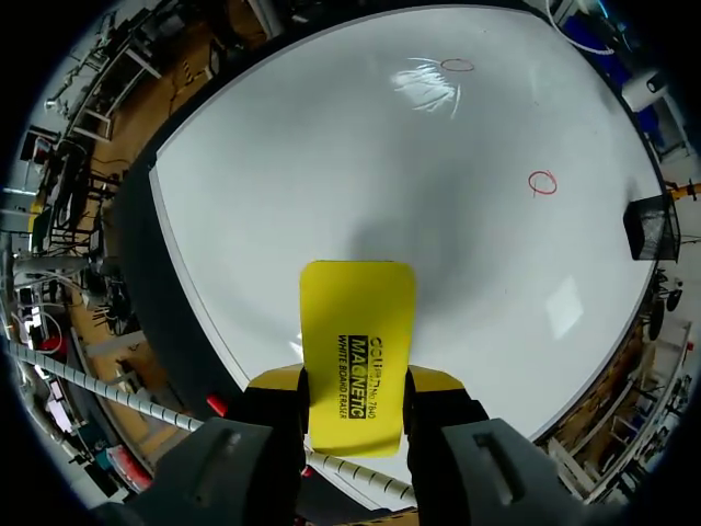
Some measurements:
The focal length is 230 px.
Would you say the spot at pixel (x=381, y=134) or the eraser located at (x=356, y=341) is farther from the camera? the spot at pixel (x=381, y=134)
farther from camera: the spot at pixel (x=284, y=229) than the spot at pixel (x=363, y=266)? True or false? true
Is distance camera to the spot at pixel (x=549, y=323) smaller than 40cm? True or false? true
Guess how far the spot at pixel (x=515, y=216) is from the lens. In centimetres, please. 17cm
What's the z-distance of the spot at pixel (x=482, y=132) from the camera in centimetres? 17cm
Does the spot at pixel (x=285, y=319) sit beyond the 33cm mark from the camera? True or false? false
